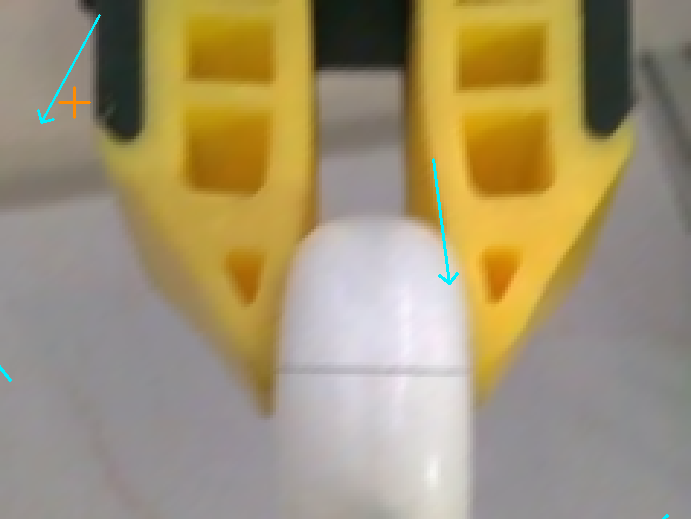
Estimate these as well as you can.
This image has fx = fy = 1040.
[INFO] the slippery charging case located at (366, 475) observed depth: 3.8 in
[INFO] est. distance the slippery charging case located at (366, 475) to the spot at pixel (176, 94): 2.1 in
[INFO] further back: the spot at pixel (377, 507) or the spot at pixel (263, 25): The spot at pixel (263, 25)
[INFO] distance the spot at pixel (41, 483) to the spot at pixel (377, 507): 17.4 in
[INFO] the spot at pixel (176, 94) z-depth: 4.9 in
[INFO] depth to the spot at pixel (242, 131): 5.0 in
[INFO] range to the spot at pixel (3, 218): 27.8 in
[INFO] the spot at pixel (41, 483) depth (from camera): 19.7 in
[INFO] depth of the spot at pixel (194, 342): 22.1 in
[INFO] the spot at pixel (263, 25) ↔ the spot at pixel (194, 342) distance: 17.6 in
